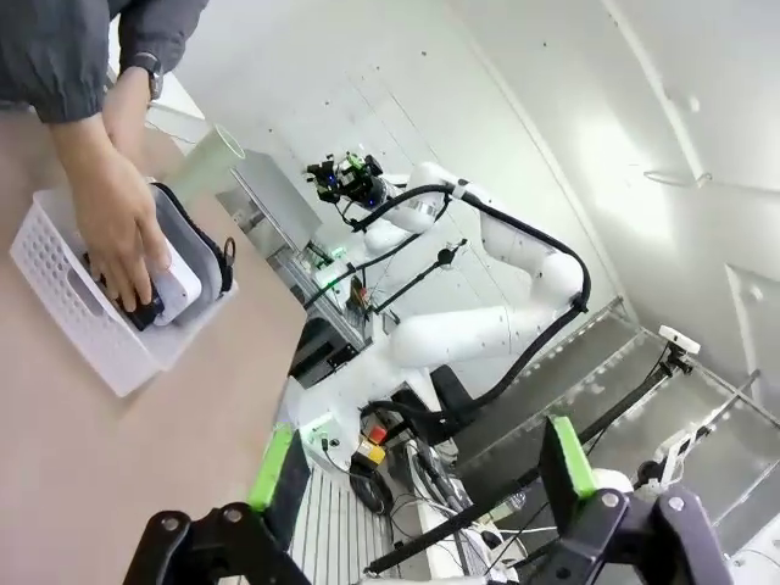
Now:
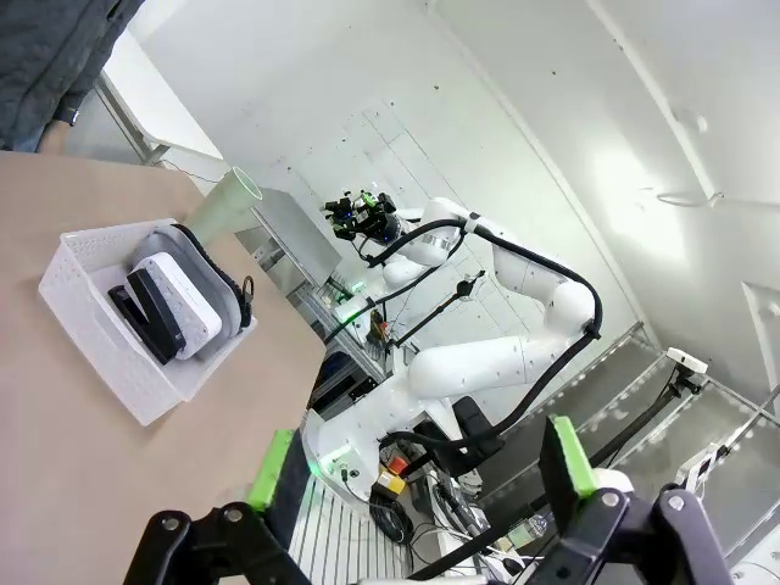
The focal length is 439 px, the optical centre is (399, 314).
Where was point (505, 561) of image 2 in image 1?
[483, 533]
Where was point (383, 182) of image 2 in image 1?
[367, 146]
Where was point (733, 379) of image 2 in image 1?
[711, 360]
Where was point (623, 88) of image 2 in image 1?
[615, 64]
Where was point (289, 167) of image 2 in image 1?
[270, 129]
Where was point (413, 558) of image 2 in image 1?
[393, 530]
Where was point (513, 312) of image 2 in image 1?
[493, 282]
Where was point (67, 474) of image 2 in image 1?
[39, 454]
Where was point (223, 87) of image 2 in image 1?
[207, 47]
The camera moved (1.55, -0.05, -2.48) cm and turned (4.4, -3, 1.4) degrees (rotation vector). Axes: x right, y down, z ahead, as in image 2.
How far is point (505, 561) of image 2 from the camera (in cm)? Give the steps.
Same point in image 1: (483, 533)
Lens distortion: too large to triangulate
Depth: about 117.6 cm
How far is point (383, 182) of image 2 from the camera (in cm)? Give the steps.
Same point in image 1: (367, 146)
Lens distortion: too large to triangulate
Depth: about 363.1 cm
